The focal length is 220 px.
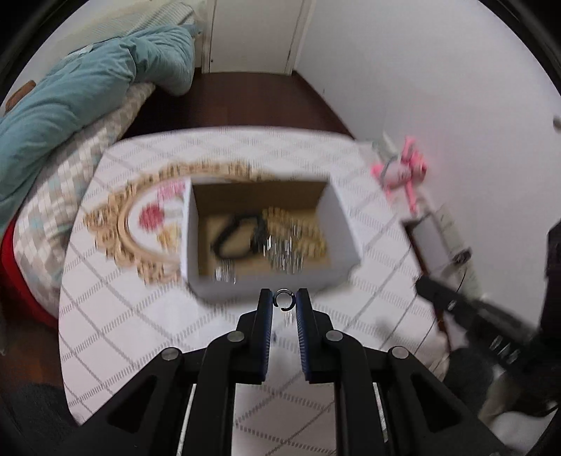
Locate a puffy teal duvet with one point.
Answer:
[81, 87]

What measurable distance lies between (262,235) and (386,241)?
21.1cm

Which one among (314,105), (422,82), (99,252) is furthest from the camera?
(314,105)

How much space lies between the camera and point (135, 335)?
0.188m

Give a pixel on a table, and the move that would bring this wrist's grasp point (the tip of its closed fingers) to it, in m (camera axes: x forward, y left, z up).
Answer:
[147, 336], offset (0.062, 0.155, -0.078)

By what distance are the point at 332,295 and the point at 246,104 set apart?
1515 millimetres

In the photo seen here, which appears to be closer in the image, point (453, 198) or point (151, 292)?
point (151, 292)

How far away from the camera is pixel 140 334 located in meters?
0.191

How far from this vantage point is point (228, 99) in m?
1.327

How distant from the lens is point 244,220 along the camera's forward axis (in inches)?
10.78

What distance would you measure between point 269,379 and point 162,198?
28.6cm

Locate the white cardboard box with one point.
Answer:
(270, 284)

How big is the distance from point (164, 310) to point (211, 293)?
69mm

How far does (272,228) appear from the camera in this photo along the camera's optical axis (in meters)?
0.294

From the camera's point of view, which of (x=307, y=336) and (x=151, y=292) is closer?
(x=307, y=336)

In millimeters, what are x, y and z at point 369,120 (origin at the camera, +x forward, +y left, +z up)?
(1000, -482, 657)

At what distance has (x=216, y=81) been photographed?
4.913 ft

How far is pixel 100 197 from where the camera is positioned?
26.2cm

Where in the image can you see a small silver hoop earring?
[282, 300]

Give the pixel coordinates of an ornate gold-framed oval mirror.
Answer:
(122, 224)

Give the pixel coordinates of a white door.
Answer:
(255, 31)

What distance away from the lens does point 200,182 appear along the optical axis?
0.751 feet

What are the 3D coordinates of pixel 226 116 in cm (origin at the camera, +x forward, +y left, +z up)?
(119.0, 36.1, 78.2)
